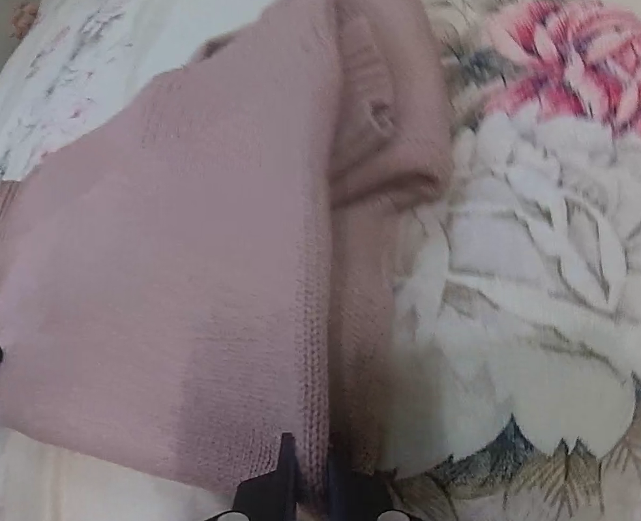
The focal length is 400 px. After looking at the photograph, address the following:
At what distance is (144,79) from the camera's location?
0.333 m

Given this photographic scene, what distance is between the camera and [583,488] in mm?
80

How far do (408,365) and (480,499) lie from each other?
49 mm

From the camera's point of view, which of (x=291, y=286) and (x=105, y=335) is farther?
(x=105, y=335)

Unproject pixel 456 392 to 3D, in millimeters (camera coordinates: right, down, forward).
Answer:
(42, 39, 112)

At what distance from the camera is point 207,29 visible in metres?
0.310

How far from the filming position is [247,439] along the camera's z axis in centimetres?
12.4

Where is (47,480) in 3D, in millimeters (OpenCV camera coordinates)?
(-179, 133, 185)

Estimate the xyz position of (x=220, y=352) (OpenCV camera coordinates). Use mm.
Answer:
(-37, 34, 144)

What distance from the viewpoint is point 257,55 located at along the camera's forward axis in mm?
211

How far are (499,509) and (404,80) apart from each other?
16.3 centimetres

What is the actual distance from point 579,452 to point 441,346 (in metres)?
0.055

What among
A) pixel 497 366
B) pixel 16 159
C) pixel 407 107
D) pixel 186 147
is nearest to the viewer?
pixel 497 366

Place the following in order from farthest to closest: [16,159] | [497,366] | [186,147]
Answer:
[16,159], [186,147], [497,366]

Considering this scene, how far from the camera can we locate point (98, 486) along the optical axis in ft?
0.536

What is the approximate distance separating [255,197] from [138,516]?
156 mm

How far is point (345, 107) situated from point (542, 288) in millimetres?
103

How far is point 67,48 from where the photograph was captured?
1.840 feet

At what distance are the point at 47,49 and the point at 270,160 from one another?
898mm

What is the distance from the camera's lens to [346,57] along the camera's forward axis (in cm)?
17.0

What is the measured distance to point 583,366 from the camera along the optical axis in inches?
3.74

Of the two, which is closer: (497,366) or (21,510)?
(497,366)

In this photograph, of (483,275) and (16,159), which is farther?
(16,159)
